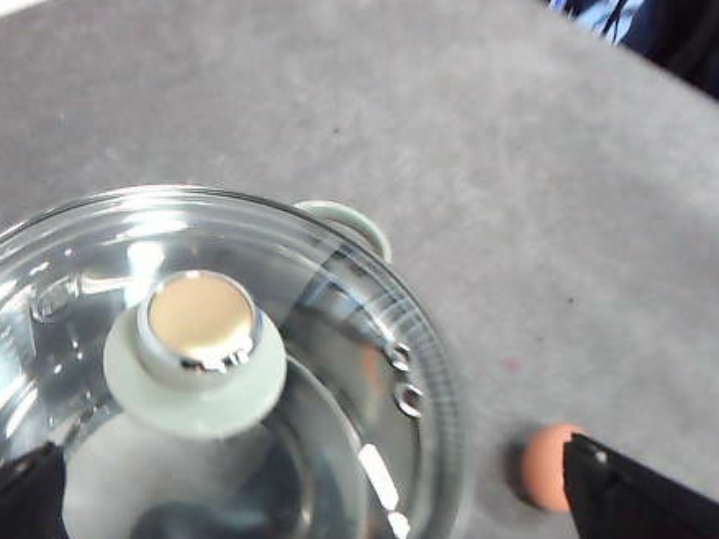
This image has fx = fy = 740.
**Find the distance between the knob seen at (192, 348) and the camera. (in inches) Round it. Don't use digits.**
ten inches

**Find the distance between the point at (198, 302) and the camera. (in inches) Round it. Don't use digits.**
eleven inches

**Find the distance between the point at (267, 187) and the camera. (in inches) Round it. Don't use digits.**
twenty-three inches

**Find the distance between the point at (637, 403) and the camera. (in inches) Round it. Don't use digits.**
twenty-one inches

**Find the distance between the point at (95, 474) and the camera. (in inches) Round it. Don't use digits.**
sixteen inches

